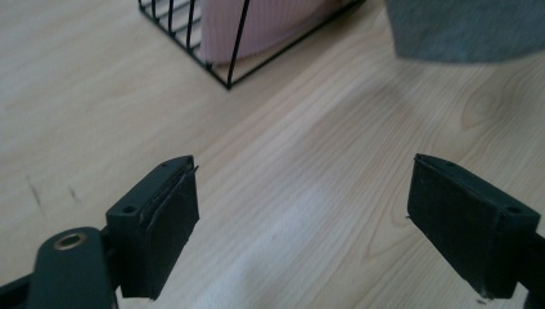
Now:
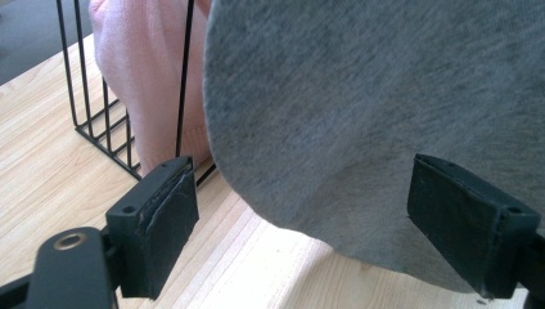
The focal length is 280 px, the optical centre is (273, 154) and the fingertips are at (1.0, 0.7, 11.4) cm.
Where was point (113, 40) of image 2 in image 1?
out of view
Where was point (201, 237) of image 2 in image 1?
[244, 126]
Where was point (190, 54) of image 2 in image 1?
out of view
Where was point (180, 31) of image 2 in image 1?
out of view
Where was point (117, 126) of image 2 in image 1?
[180, 10]
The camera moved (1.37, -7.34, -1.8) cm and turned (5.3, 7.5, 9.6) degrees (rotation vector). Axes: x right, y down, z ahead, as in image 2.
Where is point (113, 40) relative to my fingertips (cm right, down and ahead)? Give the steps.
In image 1: out of view, so can't triangulate
Estimated depth ≈ 15.3 cm
Right of the camera = (x − centre x) × depth ÷ focal length = (113 − 273) × 15.3 ÷ 280 = -8.7 cm
Down from the camera = (y − centre y) × depth ÷ focal length = (40 − 154) × 15.3 ÷ 280 = -6.2 cm
Offset = (right, down, depth) − fingertips = (-8.7, -6.2, 15.3) − (1.0, 0.7, 11.4) = (-9.7, -6.9, 3.9) cm
Between the fingers? no
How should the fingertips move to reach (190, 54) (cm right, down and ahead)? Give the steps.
In image 1: out of view, so can't triangulate
Estimated depth ≈ 18.8 cm
Right of the camera = (x − centre x) × depth ÷ focal length = (190 − 273) × 18.8 ÷ 280 = -5.6 cm
Down from the camera = (y − centre y) × depth ÷ focal length = (54 − 154) × 18.8 ÷ 280 = -6.7 cm
Offset = (right, down, depth) − fingertips = (-5.6, -6.7, 18.8) − (1.0, 0.7, 11.4) = (-6.6, -7.4, 7.4) cm
Between the fingers? no
